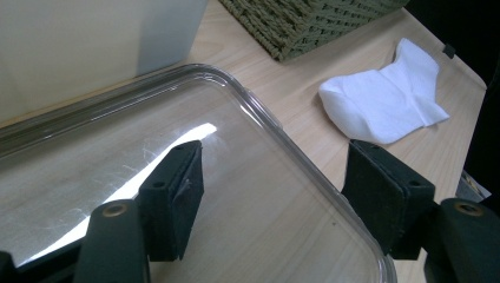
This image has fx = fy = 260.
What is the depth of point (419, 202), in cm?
6.7
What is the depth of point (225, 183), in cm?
15.4
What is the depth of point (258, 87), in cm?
20.8
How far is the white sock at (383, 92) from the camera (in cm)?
29.2
